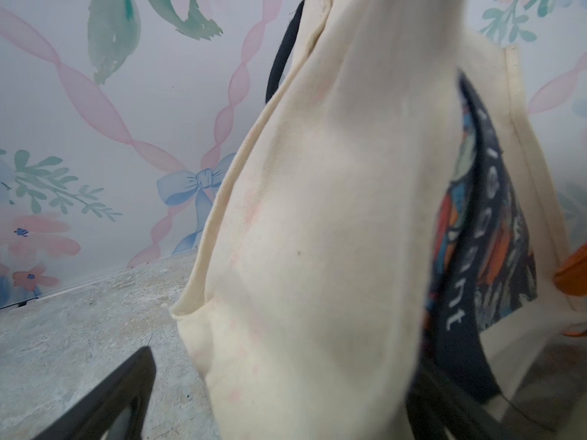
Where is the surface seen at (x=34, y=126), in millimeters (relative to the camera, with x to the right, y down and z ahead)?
(-282, -95, 257)

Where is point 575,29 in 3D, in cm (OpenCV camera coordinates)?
(32.4, -20.4, 29.7)

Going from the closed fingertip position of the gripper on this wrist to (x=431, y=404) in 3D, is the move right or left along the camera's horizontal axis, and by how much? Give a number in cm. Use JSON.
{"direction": "right", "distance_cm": 4.5}

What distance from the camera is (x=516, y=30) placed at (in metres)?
0.337

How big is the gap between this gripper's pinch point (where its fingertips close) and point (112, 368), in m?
0.236

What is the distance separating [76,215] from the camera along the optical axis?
0.318m

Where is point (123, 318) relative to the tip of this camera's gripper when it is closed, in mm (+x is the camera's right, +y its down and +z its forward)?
(-193, 55, 181)

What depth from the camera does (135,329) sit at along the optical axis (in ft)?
0.868

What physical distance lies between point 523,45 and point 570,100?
8.8 centimetres

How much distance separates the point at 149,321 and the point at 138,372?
8.92 inches

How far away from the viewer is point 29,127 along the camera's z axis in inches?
10.02

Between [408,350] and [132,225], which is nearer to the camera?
[408,350]

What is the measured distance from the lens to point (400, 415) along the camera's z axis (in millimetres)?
85

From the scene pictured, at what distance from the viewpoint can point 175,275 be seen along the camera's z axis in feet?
1.068

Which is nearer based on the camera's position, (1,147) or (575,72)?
(1,147)

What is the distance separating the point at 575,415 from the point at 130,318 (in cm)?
40.1

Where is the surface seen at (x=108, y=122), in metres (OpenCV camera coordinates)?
(-0.220, -0.109, 0.285)

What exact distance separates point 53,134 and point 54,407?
0.851ft

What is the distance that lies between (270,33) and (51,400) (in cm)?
43.9

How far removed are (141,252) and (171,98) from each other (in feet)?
0.713

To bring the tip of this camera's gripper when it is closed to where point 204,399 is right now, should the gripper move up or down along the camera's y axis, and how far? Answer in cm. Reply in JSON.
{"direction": "down", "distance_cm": 9.4}

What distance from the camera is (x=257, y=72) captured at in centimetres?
33.6

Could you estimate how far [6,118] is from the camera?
0.798ft

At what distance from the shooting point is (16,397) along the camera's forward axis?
218 millimetres

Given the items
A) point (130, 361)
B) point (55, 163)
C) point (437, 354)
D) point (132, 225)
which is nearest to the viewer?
point (130, 361)

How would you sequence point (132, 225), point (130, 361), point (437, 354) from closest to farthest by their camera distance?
point (130, 361) < point (437, 354) < point (132, 225)
